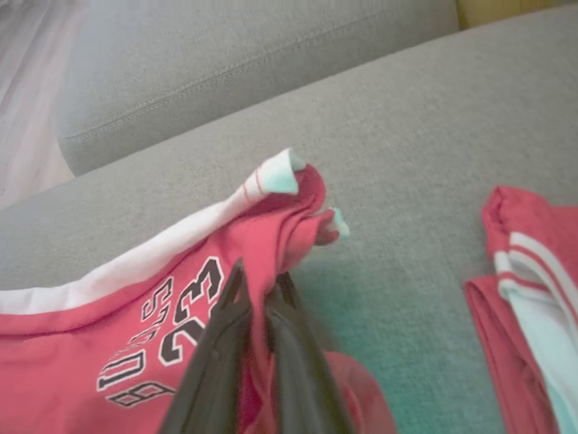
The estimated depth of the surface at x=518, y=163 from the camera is 7 inches.
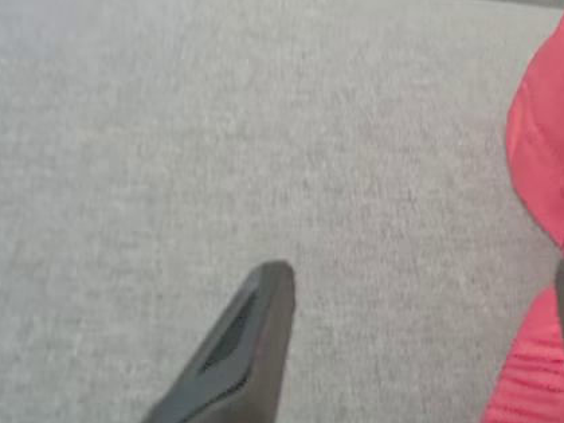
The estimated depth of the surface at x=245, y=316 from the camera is 4 inches.
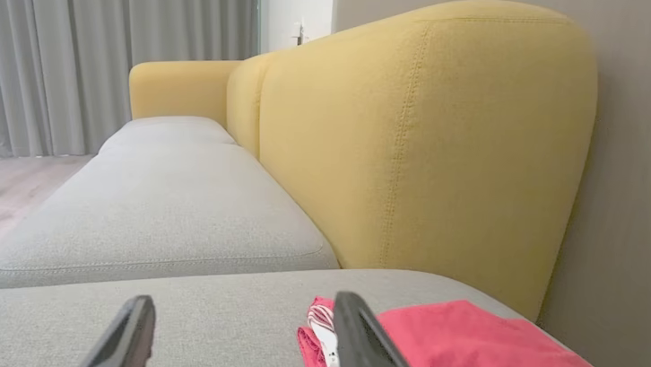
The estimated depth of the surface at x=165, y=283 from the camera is 17 inches.
